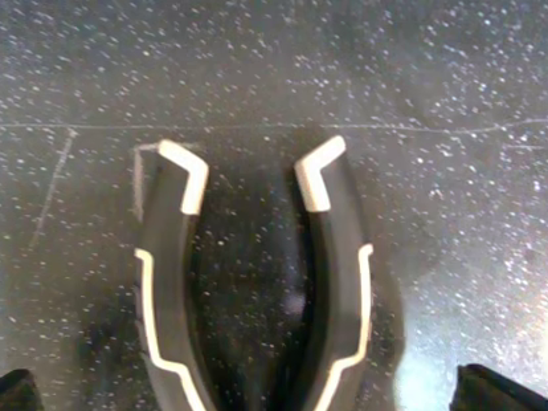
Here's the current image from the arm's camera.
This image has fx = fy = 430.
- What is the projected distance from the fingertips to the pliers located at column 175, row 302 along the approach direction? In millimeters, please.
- The pliers located at column 175, row 302: 10 millimeters.
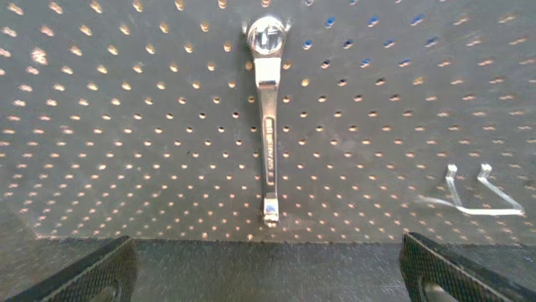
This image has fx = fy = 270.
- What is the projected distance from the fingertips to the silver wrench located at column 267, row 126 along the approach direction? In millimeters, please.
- The silver wrench located at column 267, row 126: 113 millimeters.
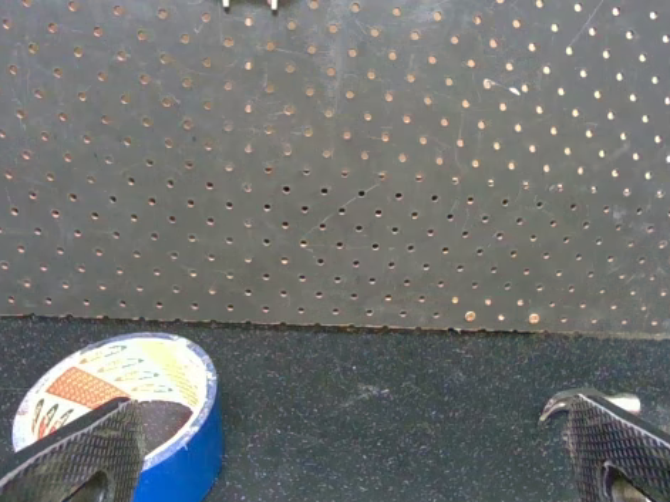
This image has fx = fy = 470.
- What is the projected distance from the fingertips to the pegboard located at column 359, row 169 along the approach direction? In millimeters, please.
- The pegboard located at column 359, row 169: 231 millimeters.
